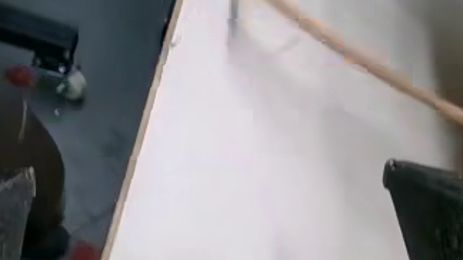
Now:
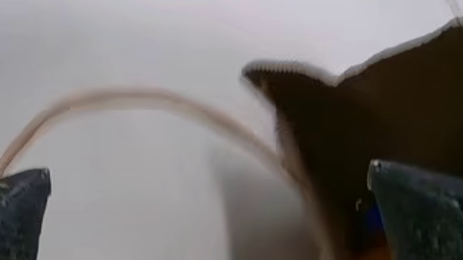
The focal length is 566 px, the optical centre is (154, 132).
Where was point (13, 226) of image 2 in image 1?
on the gripper
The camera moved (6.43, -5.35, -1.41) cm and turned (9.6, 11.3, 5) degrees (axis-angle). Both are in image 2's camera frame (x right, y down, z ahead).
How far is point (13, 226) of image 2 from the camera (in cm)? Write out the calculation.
Same point in image 1: it moves with the camera, so can't triangulate
Depth ≈ 8.1 cm
